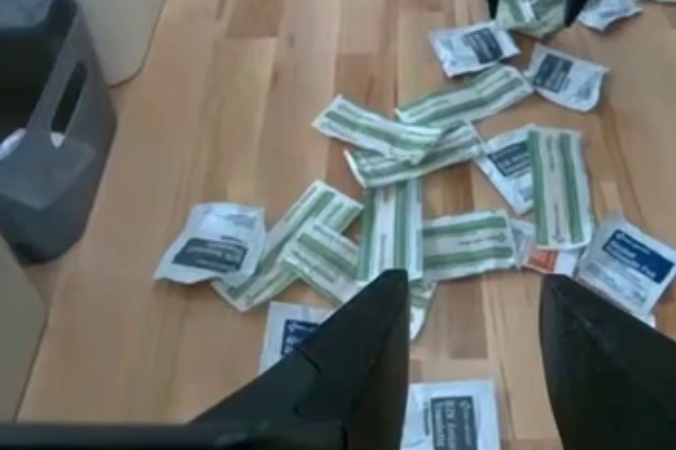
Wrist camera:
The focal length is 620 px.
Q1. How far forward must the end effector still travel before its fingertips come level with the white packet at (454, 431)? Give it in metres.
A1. 0.133

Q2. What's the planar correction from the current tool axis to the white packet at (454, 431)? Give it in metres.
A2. right 0.001, down 0.139

